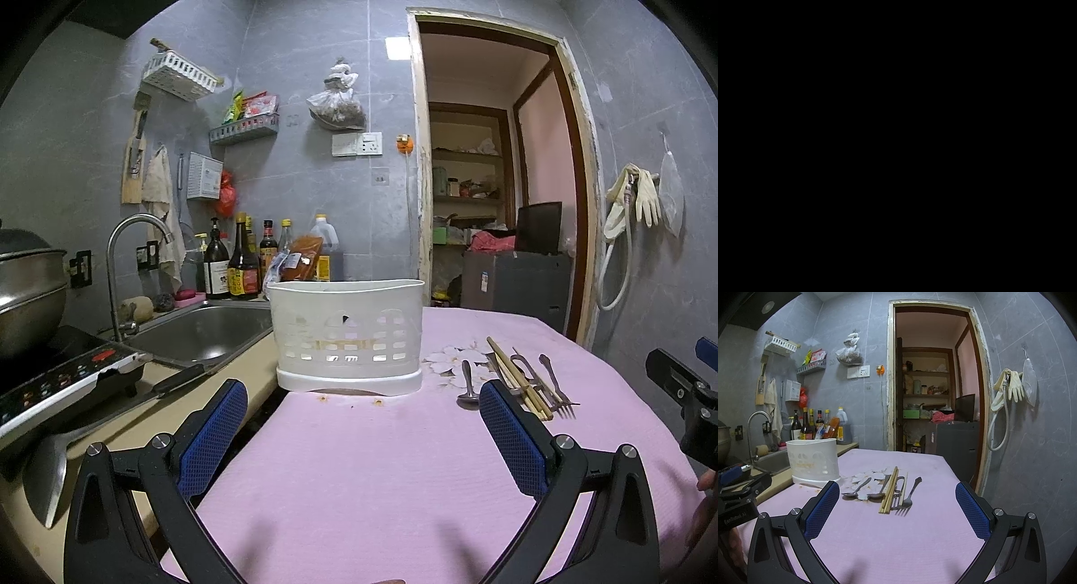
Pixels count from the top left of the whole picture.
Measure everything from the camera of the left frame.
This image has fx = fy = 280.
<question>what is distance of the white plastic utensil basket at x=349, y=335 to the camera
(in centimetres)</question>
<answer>~30 cm</answer>
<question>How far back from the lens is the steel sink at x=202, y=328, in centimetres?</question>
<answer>~71 cm</answer>
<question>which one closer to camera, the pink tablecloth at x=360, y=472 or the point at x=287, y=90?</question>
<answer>the pink tablecloth at x=360, y=472</answer>
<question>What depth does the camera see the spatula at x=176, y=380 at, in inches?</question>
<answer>~11 in</answer>
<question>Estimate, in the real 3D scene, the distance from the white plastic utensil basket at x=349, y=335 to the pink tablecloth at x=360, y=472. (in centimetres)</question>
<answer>~15 cm</answer>
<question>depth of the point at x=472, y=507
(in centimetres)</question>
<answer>~15 cm</answer>
